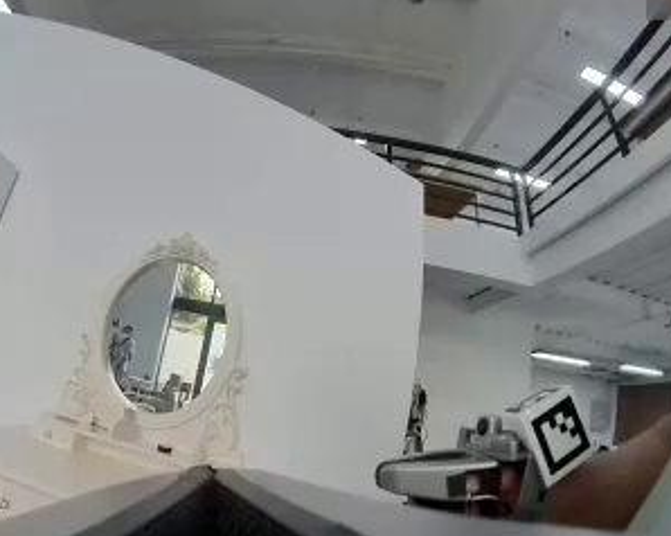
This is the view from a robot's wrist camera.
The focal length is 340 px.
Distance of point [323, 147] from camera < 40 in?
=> no
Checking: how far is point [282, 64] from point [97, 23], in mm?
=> Close to 3084 mm.
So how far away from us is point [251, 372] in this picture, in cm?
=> 109.2 cm or so.
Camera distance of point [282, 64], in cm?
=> I'd estimate 521.6 cm.
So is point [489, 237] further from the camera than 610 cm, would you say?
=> no
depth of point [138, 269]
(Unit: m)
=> Depth: 1.104 m.
